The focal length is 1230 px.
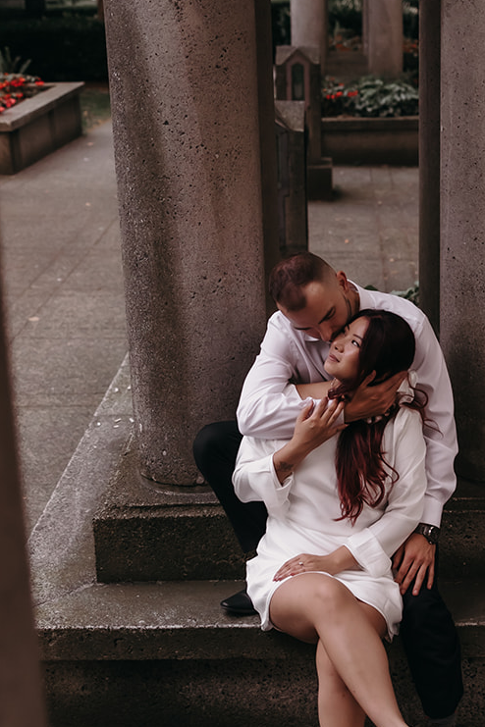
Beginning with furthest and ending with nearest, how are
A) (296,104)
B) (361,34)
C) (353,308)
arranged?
(361,34), (296,104), (353,308)

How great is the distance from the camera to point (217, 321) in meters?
4.30

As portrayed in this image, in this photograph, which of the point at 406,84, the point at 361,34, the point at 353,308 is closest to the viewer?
the point at 353,308

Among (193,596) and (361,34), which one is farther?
(361,34)

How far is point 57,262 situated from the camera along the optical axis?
393 inches

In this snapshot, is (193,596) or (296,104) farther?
(296,104)

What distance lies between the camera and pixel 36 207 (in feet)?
39.1

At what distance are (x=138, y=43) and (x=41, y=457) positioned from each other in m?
2.78

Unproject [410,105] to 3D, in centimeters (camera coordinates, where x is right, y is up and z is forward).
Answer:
(195, 300, 1411)

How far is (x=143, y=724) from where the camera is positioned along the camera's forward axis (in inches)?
167

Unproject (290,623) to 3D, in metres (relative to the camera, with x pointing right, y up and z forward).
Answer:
(0.15, -0.80, 3.78)

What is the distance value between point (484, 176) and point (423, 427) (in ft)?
2.83

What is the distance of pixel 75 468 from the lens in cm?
532

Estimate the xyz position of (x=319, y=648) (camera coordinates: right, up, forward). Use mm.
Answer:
(231, -849, 3666)

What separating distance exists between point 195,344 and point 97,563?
848 mm

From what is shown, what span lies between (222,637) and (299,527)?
1.60 ft

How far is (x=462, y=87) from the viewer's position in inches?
157

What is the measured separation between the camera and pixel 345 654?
358cm

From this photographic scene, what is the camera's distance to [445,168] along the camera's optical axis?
164 inches

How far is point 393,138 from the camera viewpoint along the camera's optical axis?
13752 millimetres

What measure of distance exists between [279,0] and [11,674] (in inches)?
1081

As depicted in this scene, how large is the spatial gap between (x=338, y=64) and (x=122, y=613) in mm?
16559

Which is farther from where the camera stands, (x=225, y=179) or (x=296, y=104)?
(x=296, y=104)
